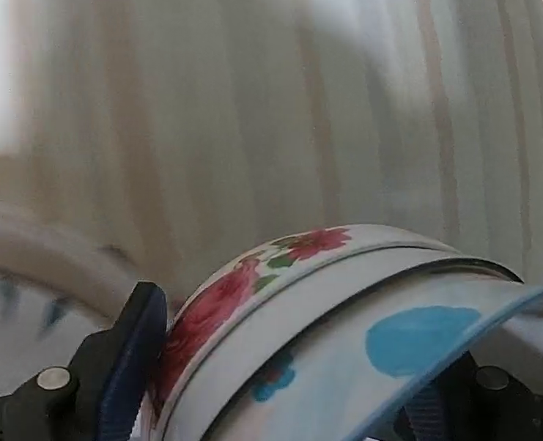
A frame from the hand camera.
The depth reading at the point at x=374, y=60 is 9in.
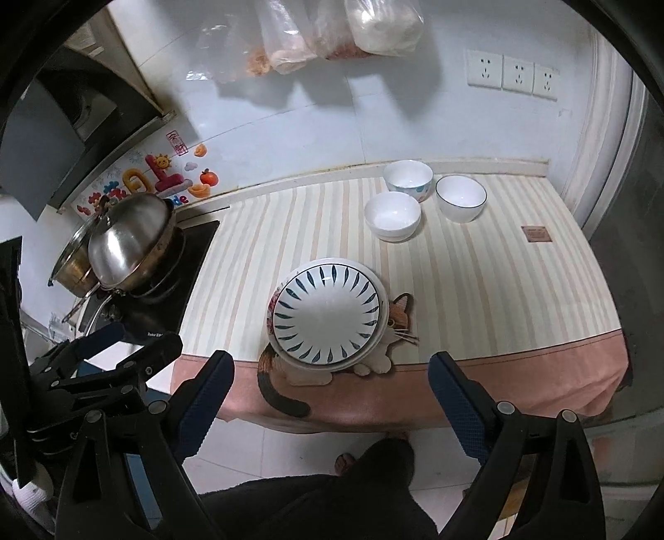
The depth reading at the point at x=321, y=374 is 16in.
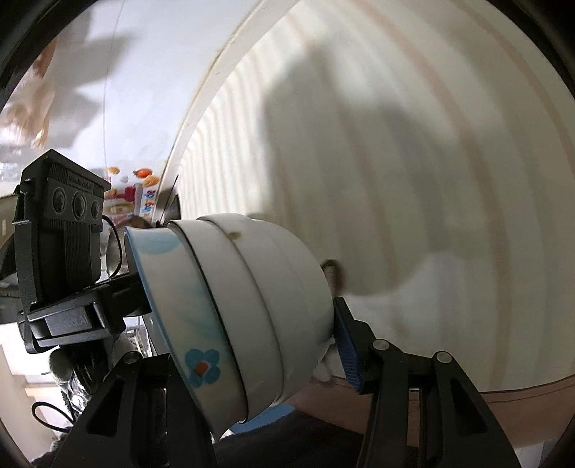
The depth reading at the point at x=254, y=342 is 3in.
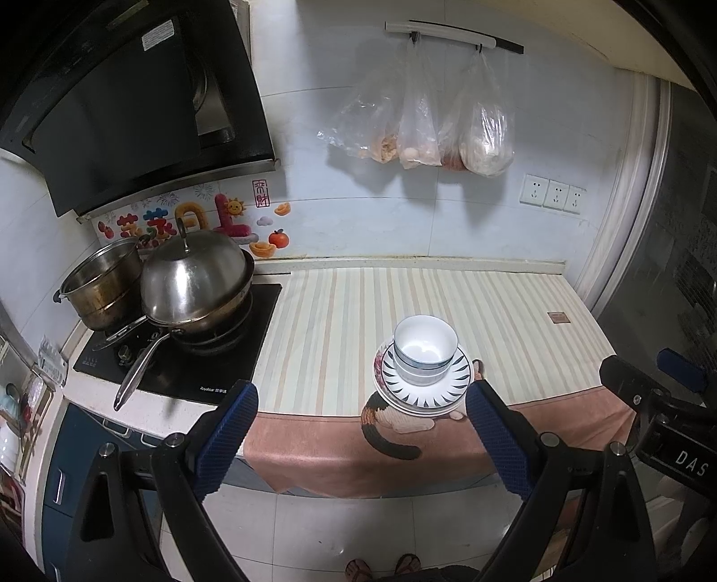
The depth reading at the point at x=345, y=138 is 21in.
